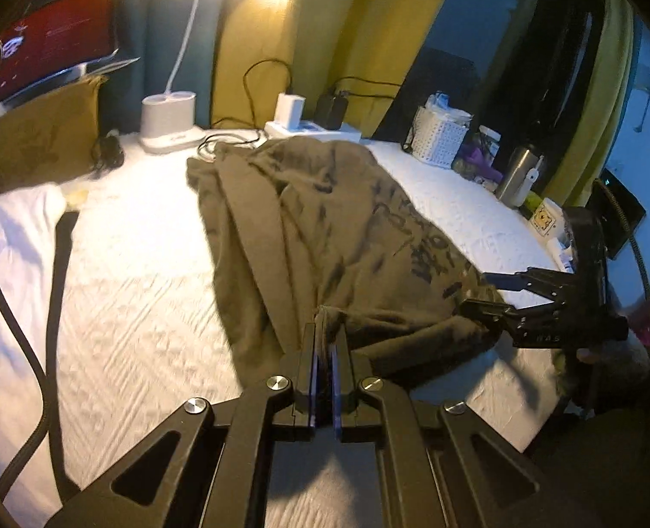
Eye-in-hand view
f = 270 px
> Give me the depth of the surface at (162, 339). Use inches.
roughly 6 in
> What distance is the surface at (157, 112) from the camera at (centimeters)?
roughly 28 cm
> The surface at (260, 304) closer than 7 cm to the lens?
no
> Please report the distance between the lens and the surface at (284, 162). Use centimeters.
roughly 31 cm
